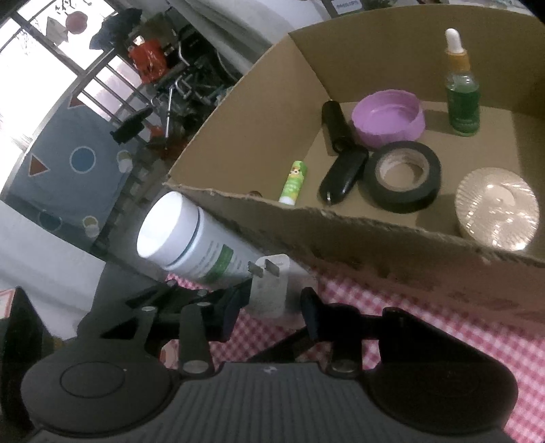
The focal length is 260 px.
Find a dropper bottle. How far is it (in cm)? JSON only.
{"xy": [462, 87], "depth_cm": 13.2}
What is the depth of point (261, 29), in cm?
83.9
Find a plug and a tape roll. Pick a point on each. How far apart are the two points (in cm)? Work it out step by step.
Plug: pixel (279, 280), depth: about 13.9 cm
Tape roll: pixel (411, 197), depth: about 16.8 cm
Offset across the image: about 11.3 cm
Depth offset = 16.8 - 13.9 = 2.9 cm
Straight-line distance = sqrt(offset across the image^2 + depth offset^2) = sqrt(11.3^2 + 2.9^2) = 11.7 cm
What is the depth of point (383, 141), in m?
0.202
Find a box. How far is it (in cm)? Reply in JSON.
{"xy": [267, 125], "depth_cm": 22.6}
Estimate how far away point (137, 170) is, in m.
1.885
